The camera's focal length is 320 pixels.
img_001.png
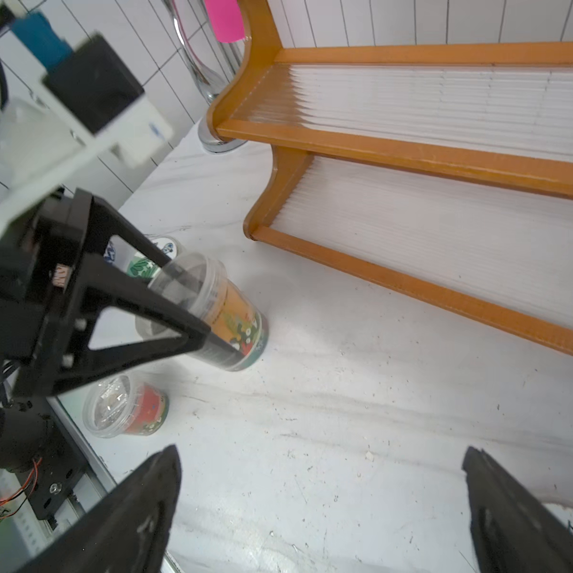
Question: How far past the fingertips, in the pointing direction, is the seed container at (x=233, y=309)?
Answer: I'd say 8.5 inches.

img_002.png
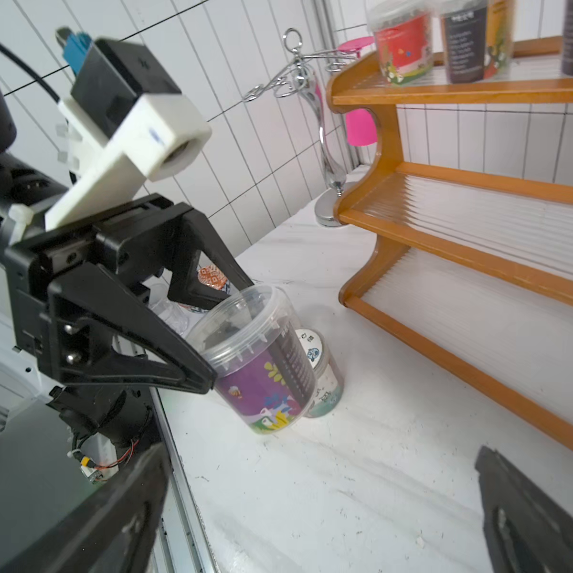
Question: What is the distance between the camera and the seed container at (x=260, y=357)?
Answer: I'd say 6.1 inches.

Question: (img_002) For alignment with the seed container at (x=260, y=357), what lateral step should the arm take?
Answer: It's 1.2 inches left.

